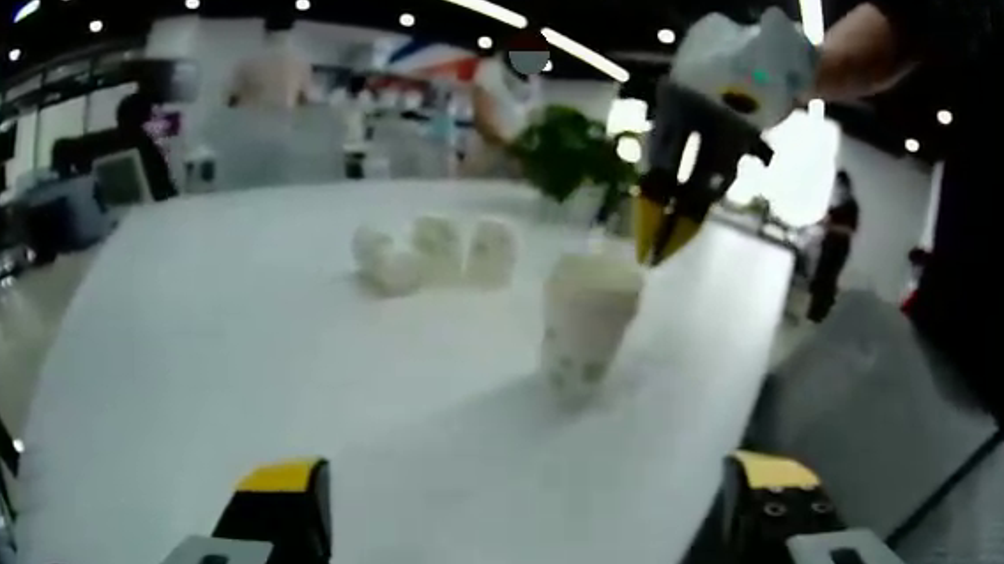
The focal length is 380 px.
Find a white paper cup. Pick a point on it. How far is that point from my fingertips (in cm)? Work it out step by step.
Where the fingertips would meet: at (509, 447), depth: about 12.4 cm
White paper cup: at (594, 290), depth: about 24.1 cm
Ahead = object depth - fingertip depth = 24.1 - 12.4 = 11.7 cm
Right of the fingertips: about 5.3 cm
Down from the fingertips: about -5.8 cm
Straight-line distance = sqrt(ahead^2 + right^2 + down^2) = sqrt(11.7^2 + 5.3^2 + (-5.8)^2) = 14.1 cm
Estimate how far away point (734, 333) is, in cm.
47.4
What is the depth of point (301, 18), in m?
3.20
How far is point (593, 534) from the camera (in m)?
0.18
